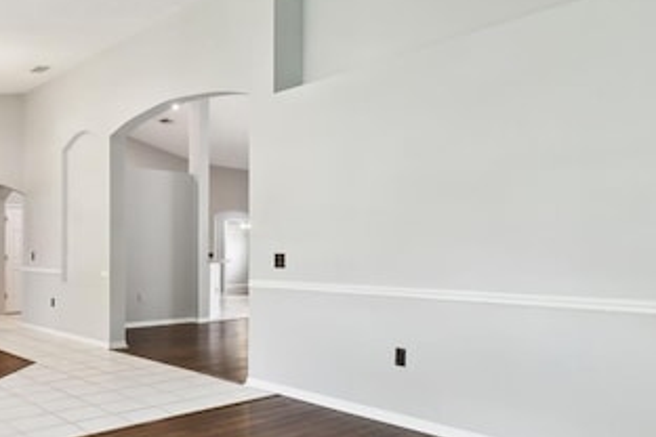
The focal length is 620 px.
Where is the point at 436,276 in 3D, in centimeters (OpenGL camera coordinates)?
(65, -37, -399)

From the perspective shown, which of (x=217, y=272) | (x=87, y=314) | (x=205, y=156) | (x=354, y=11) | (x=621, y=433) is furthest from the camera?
(x=217, y=272)

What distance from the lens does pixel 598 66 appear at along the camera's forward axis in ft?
11.3

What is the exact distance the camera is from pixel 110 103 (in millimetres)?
6785

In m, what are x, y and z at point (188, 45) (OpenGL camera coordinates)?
(-1.32, 1.58, -5.79)

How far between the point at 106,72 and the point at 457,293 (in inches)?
194

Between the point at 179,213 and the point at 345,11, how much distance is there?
17.5 feet

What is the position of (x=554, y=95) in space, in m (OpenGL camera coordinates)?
(1.16, 0.63, -3.58)

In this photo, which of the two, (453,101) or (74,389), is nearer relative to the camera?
(453,101)

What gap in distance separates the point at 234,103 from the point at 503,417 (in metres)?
7.84

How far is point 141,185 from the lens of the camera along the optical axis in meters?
8.93

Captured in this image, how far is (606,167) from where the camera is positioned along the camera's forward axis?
3383mm

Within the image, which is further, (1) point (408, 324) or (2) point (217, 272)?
(2) point (217, 272)

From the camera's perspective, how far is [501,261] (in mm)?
3723

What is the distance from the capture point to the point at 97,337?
6.91 metres

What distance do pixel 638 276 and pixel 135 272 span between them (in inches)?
278

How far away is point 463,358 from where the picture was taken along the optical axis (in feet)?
12.6

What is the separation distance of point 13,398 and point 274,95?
3.11 m

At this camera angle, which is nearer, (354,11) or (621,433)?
(621,433)

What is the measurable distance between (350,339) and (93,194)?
13.4ft

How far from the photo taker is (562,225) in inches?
138

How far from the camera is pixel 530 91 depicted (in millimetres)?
3661

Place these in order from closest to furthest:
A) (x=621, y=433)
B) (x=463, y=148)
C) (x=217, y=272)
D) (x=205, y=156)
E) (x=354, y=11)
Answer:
(x=621, y=433), (x=463, y=148), (x=354, y=11), (x=205, y=156), (x=217, y=272)
